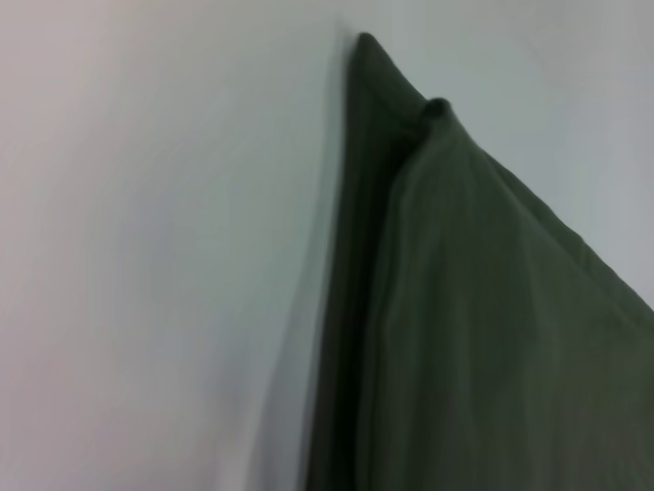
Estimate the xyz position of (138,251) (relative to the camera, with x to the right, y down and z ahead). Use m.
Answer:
(-0.053, 0.001, 0.182)

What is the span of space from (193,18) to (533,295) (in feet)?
0.80

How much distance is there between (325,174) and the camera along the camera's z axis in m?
0.25

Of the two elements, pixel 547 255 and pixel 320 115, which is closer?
pixel 320 115

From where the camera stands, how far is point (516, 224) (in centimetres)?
35.8

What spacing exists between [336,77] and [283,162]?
0.184ft

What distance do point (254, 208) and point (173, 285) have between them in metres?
0.04

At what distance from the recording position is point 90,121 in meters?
0.18

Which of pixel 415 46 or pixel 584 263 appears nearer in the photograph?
pixel 415 46

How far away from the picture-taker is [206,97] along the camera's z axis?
0.690 feet

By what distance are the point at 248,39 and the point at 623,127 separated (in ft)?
1.45

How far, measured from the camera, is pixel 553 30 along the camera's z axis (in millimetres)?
463

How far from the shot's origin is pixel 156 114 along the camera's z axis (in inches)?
7.65

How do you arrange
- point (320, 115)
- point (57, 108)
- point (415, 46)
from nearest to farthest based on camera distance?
point (57, 108)
point (320, 115)
point (415, 46)

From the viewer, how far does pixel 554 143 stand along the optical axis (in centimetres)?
43.0

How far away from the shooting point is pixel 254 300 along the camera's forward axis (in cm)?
21.1

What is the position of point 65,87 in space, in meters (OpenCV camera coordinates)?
(-0.070, -0.045, 0.174)

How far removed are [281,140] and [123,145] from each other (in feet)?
0.22

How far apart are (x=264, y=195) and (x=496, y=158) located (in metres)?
0.19

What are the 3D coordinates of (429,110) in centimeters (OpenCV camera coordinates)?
(5.4, -6.8, 30.7)

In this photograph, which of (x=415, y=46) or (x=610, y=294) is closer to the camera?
(x=415, y=46)

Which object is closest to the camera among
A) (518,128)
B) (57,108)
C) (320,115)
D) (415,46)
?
(57,108)

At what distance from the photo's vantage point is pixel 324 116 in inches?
10.00
